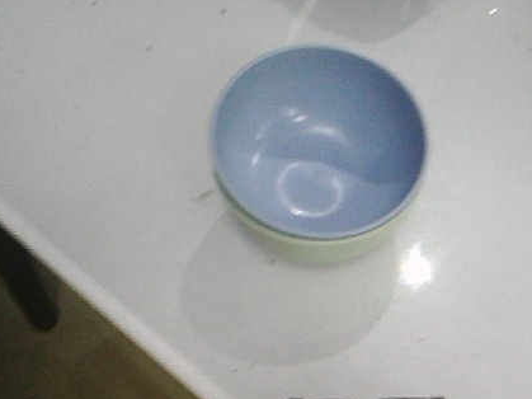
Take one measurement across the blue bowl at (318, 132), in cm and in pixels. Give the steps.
Actual span ~ 13.2 cm
Edges: (211, 143), (424, 143)
Span in the image = 424 - 211 = 213 px
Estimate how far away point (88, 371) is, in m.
1.156
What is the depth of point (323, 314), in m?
0.402
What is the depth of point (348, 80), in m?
0.415
